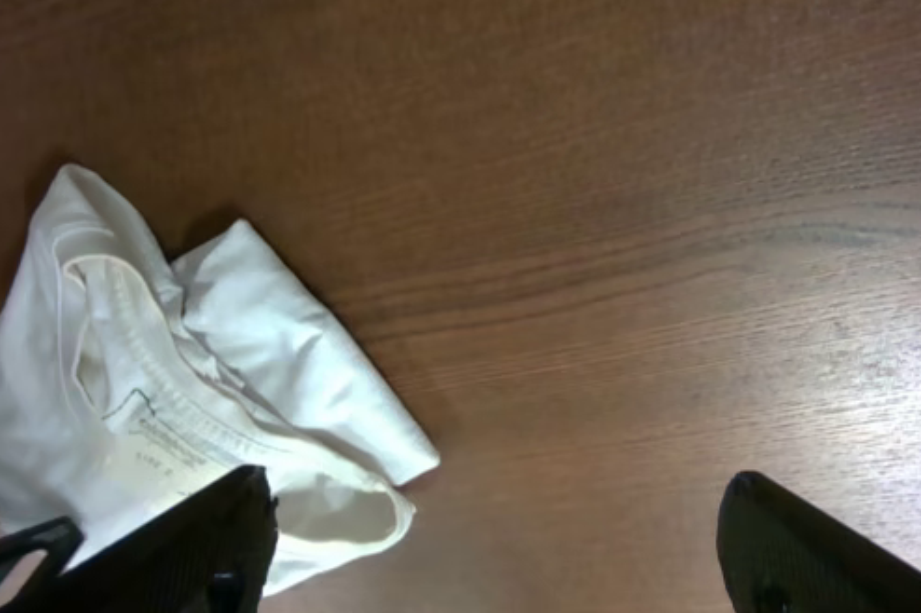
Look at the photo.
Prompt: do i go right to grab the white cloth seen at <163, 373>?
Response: No

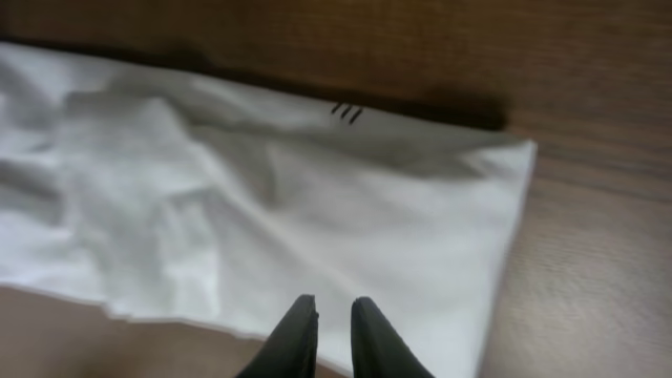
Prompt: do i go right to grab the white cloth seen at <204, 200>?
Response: No

